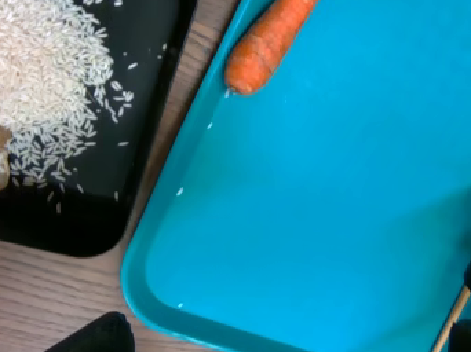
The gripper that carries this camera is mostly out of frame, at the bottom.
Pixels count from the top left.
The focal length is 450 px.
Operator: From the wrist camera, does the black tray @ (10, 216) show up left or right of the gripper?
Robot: Left.
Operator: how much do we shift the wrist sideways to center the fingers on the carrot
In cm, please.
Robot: 1.9 cm left.
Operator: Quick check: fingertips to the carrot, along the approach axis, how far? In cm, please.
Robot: About 21.2 cm.
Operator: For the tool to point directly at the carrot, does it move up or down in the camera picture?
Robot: Up.
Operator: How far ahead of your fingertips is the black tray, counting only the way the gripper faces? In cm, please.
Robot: About 17.0 cm.
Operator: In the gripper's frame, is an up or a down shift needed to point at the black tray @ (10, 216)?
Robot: Down.
